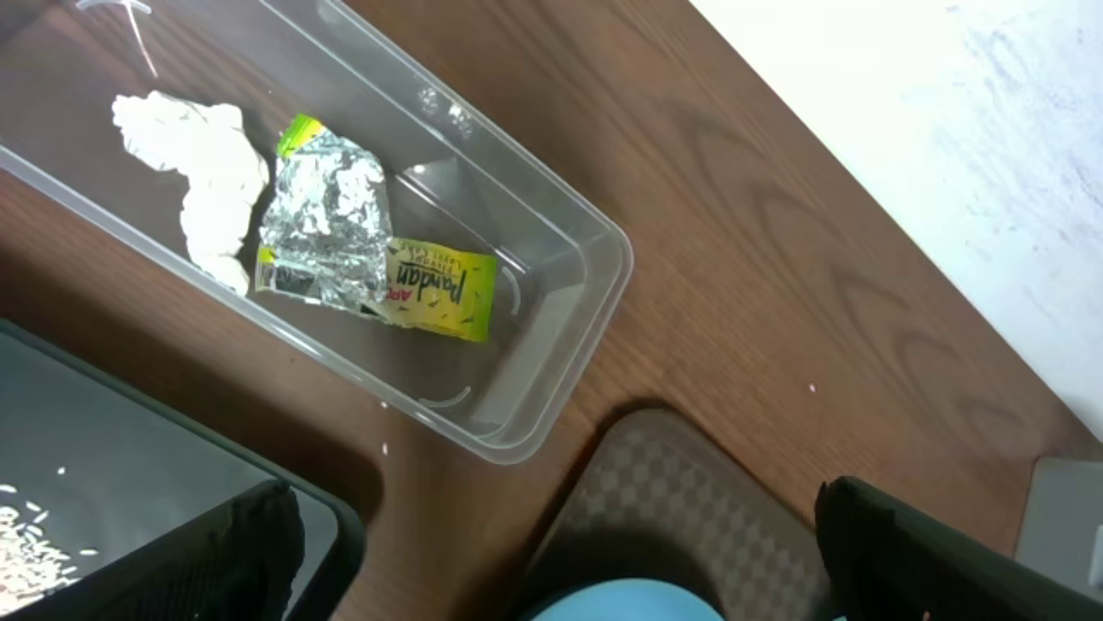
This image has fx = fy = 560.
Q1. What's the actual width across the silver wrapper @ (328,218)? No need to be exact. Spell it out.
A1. six centimetres

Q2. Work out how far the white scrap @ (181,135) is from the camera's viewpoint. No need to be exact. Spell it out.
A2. twenty-six centimetres

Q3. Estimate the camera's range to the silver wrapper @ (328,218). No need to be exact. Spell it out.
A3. twenty-nine centimetres

